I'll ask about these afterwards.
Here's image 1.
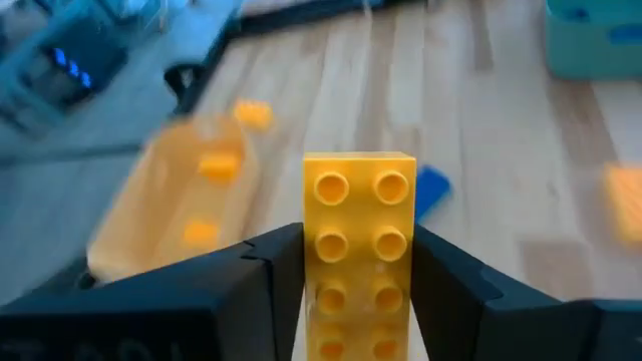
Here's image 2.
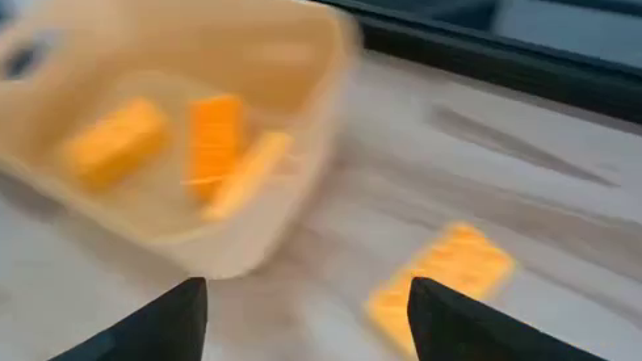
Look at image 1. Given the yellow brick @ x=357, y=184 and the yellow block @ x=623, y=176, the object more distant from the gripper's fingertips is the yellow block.
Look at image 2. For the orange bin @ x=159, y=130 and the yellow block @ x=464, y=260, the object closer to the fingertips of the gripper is the yellow block.
